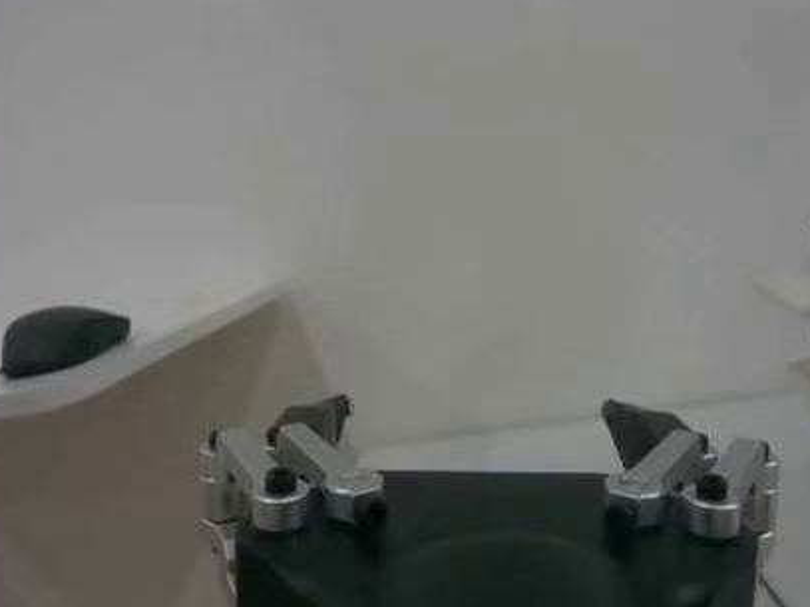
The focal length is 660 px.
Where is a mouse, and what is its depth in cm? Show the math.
Position in the image: (58, 337)
Edges: (3, 351), (129, 320)
Apparent span = sqrt((129 - 3)**2 + (351 - 320)**2) = 130 px
Real span ~ 9.6 cm
Distance from the camera = focal length * real span / apparent span = 660 * 9.6 / 130 = 48.7 cm
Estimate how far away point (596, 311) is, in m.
0.69
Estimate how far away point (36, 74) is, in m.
0.75
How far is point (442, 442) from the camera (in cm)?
72.7
